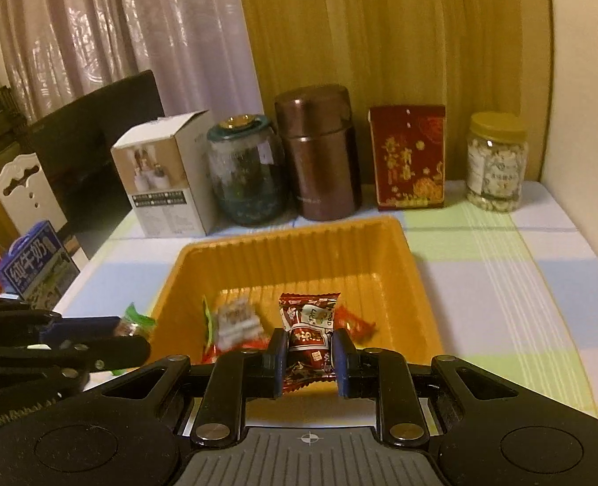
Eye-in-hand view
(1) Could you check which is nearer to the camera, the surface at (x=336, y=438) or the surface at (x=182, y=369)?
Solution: the surface at (x=336, y=438)
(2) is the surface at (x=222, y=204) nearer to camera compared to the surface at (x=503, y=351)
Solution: no
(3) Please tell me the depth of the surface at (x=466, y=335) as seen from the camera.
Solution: 305 mm
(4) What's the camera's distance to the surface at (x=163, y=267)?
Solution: 496 mm
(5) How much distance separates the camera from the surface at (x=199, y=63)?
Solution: 1270 mm
